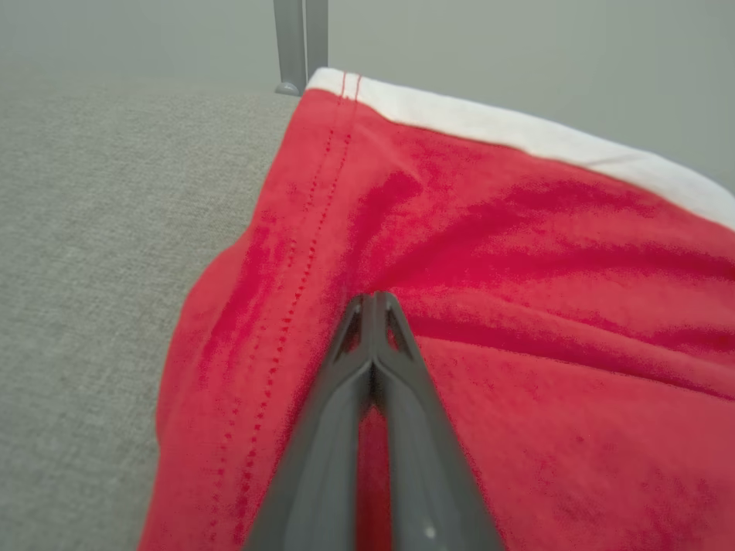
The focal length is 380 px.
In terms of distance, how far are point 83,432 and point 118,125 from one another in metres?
0.178

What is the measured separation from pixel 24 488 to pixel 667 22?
2.232 feet

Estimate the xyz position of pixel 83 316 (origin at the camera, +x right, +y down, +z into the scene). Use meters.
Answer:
(-0.094, 0.014, 0.122)

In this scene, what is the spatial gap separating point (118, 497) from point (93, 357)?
44 mm

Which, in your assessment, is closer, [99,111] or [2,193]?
[2,193]

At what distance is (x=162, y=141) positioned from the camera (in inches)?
7.79

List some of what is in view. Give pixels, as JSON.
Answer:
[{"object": "folded red garment", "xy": [521, 266]}]

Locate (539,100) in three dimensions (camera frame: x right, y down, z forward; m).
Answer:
(0.243, -0.248, 0.541)

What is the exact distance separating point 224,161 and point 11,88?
7.26 inches

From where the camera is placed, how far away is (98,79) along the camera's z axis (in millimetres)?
254

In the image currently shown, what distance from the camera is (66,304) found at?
0.124 metres

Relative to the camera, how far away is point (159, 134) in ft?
0.669

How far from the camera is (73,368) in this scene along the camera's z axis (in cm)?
11.0

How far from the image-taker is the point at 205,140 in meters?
0.202

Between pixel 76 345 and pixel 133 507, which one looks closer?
pixel 133 507

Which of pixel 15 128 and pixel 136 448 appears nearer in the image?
pixel 136 448

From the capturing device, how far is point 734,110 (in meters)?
0.510

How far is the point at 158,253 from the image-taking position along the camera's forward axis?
0.142 m
